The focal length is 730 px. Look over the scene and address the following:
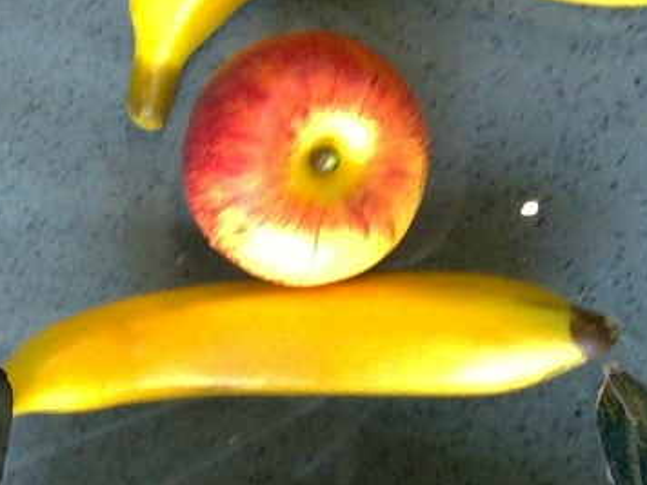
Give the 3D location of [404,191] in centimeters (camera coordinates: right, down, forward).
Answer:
(2.2, -1.4, 20.5)

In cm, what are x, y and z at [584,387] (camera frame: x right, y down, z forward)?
(7.9, 4.5, 23.3)

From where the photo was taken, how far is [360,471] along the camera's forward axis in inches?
10.09

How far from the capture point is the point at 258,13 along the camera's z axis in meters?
0.27

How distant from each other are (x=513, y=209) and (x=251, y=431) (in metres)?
0.12

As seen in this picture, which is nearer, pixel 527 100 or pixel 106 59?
pixel 527 100

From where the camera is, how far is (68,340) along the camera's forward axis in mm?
232

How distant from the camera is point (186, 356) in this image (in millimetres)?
235

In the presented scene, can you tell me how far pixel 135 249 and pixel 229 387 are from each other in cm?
8.3

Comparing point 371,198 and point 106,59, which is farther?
point 106,59

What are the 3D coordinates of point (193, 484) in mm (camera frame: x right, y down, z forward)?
(-51, 94, 278)

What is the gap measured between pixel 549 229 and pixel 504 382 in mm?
58

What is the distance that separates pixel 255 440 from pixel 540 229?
0.13 metres

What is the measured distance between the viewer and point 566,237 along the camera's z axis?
23.5cm

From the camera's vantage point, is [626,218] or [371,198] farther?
[626,218]

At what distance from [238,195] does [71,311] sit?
143 millimetres

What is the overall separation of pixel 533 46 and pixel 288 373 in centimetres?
12.9

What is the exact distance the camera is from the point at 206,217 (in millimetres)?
202

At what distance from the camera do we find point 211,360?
234mm

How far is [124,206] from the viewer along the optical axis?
0.29 m

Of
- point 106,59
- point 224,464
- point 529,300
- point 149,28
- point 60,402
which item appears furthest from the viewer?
point 106,59

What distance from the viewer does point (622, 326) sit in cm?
23.0

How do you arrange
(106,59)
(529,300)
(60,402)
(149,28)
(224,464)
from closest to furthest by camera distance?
(529,300) < (60,402) < (149,28) < (224,464) < (106,59)
